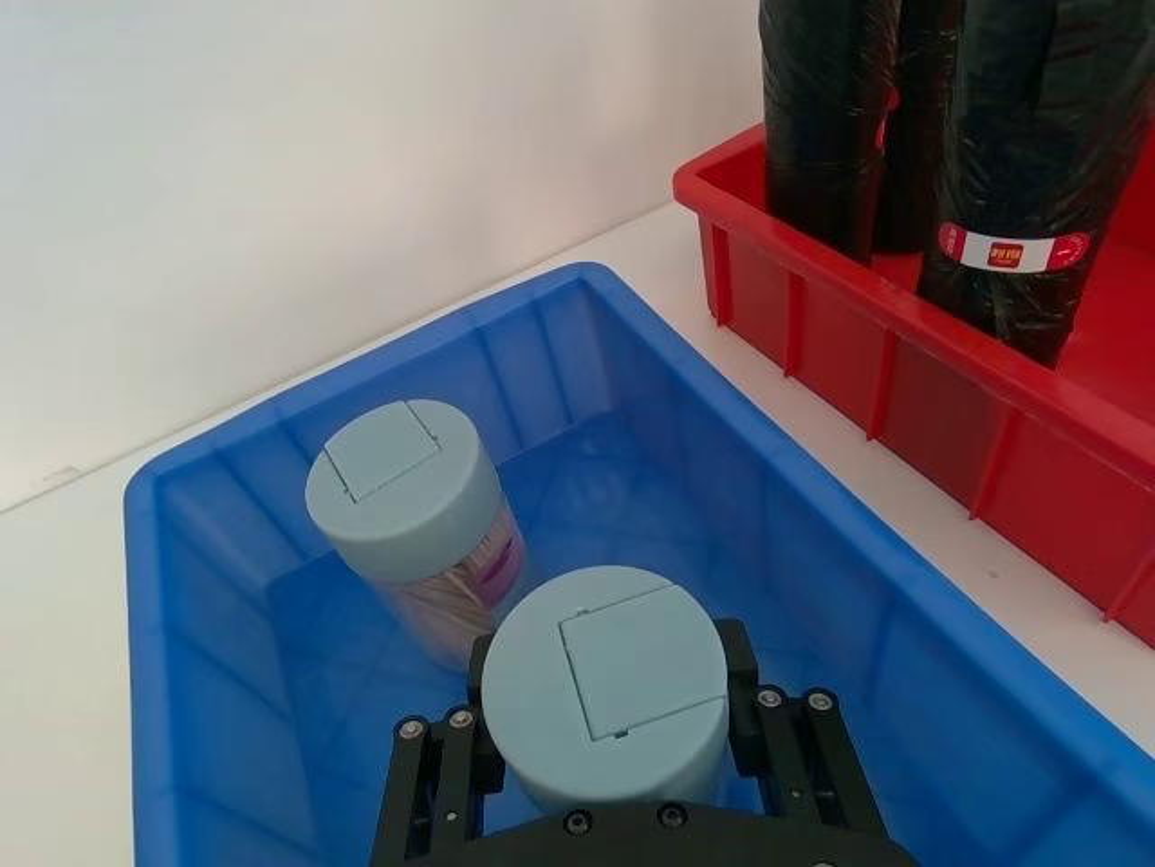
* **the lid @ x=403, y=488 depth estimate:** 181 millimeters.
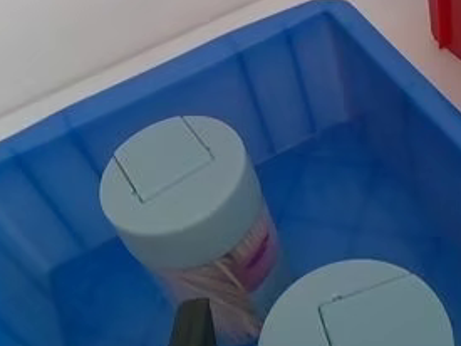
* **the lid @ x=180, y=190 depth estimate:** 203 millimeters.
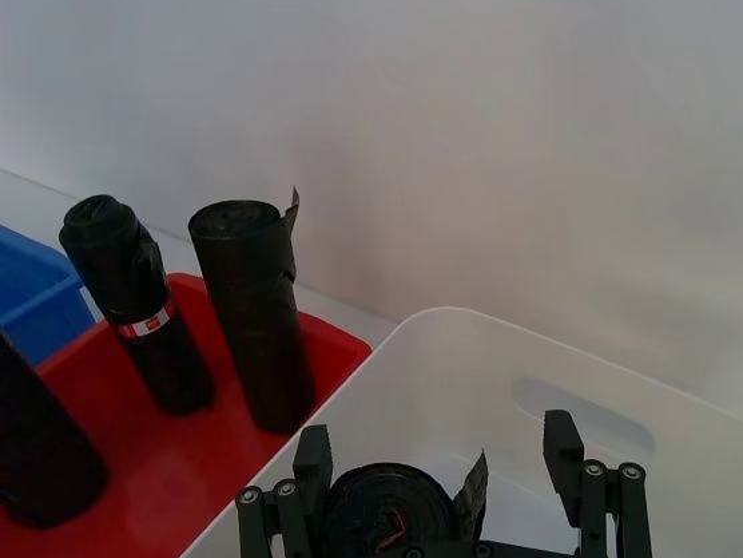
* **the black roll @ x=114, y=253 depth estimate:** 280 millimeters.
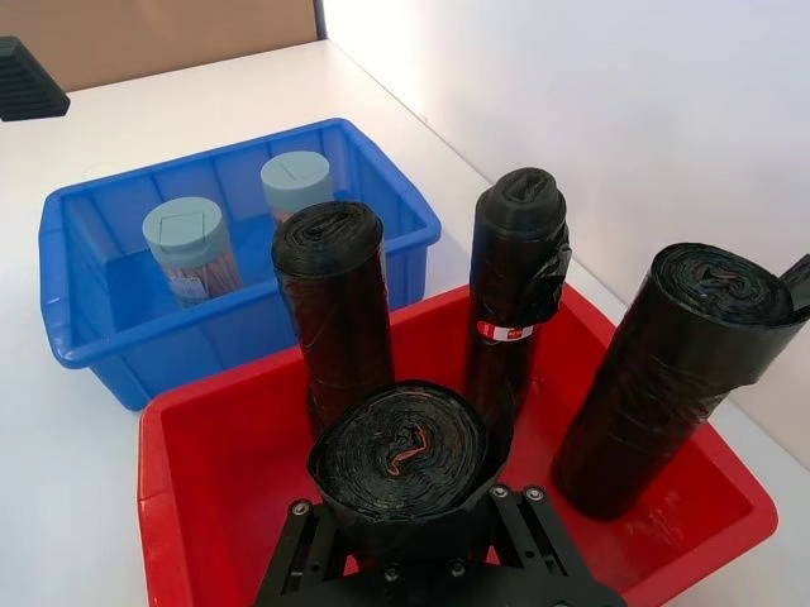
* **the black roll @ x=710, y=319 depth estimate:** 159 millimeters.
